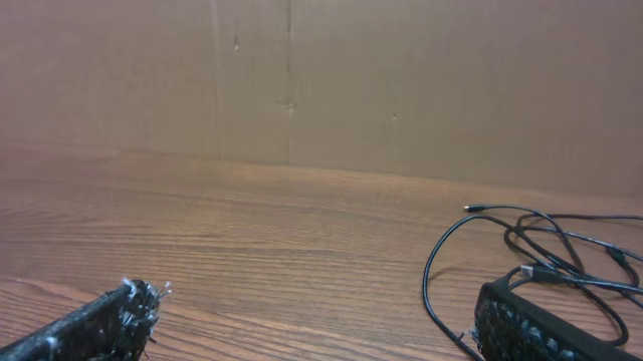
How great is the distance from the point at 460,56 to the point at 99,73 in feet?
2.250

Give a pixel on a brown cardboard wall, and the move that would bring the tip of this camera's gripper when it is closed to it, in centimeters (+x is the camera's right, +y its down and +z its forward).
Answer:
(322, 81), offset (0.6, -21.0, 49.0)

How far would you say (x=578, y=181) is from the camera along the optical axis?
0.574 m

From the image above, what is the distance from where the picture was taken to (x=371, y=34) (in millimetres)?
540

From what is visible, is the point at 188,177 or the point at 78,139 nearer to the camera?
the point at 188,177

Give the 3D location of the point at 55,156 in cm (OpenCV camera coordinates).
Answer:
(-55.1, -4.6, 67.7)

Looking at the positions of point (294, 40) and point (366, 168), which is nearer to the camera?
point (294, 40)

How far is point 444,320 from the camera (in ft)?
1.038

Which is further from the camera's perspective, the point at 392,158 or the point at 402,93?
the point at 392,158

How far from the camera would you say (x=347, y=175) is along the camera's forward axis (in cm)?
61.8

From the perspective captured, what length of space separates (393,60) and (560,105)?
28.3 cm

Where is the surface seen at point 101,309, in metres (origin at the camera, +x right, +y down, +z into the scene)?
(-0.049, 0.029, 0.073)

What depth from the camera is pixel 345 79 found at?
576mm

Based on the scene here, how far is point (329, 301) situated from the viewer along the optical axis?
0.336 metres

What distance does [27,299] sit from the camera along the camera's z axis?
0.328 meters

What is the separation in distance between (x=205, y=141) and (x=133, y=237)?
291 millimetres

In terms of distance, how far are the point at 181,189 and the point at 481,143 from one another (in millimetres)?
532

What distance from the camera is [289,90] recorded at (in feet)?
1.972
